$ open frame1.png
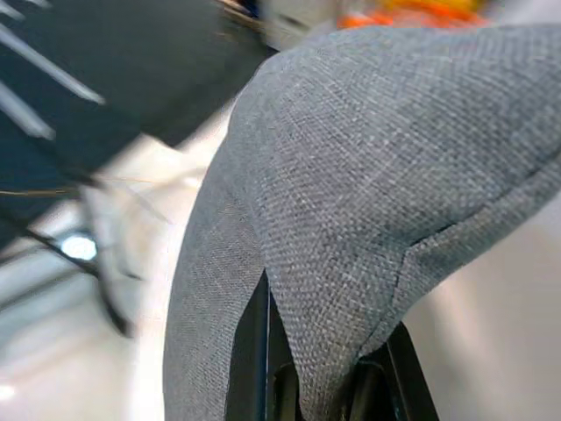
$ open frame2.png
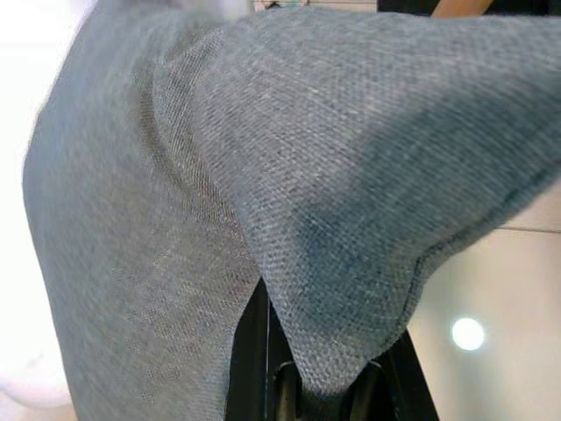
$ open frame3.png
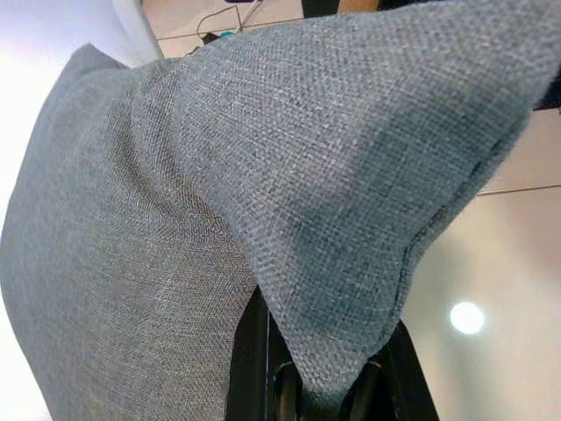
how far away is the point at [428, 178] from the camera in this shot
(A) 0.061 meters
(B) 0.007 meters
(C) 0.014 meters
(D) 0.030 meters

(A)

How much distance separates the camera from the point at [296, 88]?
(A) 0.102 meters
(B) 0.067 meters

(B)

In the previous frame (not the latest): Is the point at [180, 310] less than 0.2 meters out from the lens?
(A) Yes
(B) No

(A)

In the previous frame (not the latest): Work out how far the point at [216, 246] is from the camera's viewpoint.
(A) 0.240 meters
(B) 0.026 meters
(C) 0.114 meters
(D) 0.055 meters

(C)

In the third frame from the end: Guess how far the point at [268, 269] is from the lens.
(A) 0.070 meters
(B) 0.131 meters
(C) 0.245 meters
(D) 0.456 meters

(A)

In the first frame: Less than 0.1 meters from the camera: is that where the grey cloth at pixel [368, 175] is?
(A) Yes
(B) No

(A)

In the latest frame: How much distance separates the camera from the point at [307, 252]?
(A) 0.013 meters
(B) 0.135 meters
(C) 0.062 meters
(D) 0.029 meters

(C)

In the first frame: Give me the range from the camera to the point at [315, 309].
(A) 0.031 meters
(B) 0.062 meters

(B)

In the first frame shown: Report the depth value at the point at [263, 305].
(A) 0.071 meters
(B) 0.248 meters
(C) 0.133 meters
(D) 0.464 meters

(A)

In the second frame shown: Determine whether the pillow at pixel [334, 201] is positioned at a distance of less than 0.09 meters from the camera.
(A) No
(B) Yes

(B)

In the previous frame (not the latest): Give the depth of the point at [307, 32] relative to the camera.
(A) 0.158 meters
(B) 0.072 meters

(B)

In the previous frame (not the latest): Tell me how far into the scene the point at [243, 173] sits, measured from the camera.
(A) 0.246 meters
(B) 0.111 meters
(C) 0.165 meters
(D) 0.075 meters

(D)

